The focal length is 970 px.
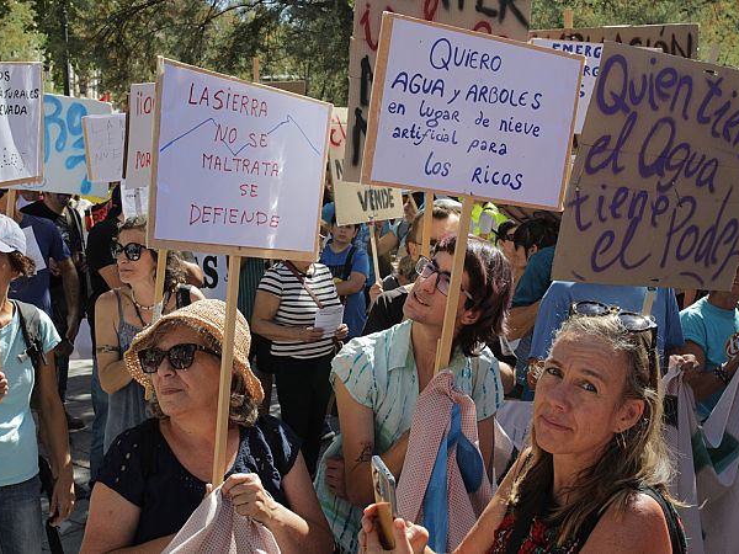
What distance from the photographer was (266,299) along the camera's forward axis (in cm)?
559

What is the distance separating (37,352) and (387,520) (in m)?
2.25

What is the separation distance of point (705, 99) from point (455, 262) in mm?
1317

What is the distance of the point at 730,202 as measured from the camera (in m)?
3.70

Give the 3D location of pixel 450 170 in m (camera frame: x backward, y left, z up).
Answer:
(-3.17, -0.26, 0.35)

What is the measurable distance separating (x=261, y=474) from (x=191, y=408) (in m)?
0.28

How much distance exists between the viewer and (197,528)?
2513 mm

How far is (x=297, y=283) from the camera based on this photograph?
5.63 meters

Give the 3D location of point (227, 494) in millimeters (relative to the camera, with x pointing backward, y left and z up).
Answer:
(-2571, 377, -576)

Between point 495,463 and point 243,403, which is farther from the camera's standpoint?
point 495,463

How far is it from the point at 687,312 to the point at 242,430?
2.62 meters

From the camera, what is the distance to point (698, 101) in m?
3.60

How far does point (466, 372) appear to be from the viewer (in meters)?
3.26

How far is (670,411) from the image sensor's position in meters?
3.88

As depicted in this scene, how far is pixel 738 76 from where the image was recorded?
364 cm

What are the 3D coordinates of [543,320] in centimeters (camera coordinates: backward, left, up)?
(-389, -70, -18)

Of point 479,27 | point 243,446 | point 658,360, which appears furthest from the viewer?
point 479,27

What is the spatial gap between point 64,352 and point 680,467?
11.9 feet

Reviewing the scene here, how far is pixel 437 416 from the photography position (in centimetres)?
296

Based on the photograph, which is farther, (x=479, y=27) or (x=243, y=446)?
(x=479, y=27)

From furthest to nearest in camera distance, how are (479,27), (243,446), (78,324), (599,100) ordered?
(78,324) > (479,27) > (599,100) > (243,446)

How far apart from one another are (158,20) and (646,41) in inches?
499
